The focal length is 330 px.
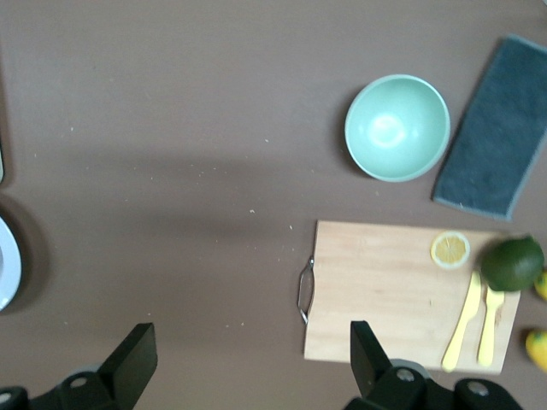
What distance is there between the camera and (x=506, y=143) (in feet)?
1.559

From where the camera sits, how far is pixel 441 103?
42.0cm

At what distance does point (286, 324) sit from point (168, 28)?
480mm

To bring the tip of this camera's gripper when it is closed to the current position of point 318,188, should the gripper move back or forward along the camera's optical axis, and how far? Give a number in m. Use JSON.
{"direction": "forward", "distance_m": 0.334}

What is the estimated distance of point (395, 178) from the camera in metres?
0.439

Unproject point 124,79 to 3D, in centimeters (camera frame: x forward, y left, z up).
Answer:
(46.8, 21.5, 18.2)

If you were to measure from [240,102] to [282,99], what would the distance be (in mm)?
60

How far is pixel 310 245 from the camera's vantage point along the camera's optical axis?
0.517m

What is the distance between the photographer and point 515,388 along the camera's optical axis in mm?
563

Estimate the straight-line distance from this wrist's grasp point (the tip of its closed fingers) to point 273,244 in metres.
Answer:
0.354

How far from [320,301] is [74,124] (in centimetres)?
46.0

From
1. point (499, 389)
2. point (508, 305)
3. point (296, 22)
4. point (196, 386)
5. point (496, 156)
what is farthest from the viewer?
point (196, 386)

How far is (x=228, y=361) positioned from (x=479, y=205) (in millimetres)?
477

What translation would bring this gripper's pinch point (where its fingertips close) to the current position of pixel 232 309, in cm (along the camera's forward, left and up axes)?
(37.9, 6.0, -11.0)

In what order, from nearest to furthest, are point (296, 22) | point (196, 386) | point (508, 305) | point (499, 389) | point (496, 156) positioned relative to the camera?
1. point (499, 389)
2. point (296, 22)
3. point (496, 156)
4. point (508, 305)
5. point (196, 386)

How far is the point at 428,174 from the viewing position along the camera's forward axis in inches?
19.41

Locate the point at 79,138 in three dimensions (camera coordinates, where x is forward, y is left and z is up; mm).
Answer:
(488, 292, 100)

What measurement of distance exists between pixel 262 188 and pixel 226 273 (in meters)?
0.151

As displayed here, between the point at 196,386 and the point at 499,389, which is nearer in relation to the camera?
the point at 499,389

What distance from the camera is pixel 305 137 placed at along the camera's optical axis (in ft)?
1.582

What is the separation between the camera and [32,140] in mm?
490

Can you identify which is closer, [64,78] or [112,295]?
[64,78]

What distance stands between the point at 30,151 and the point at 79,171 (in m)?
0.079

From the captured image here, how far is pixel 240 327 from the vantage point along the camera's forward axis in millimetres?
550

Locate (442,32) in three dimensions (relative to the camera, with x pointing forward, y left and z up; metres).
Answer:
(0.448, -0.229, 0.239)

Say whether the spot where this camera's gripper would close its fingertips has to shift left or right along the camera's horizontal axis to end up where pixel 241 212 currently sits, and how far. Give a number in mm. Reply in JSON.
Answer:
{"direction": "left", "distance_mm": 41}

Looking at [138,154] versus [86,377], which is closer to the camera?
[86,377]
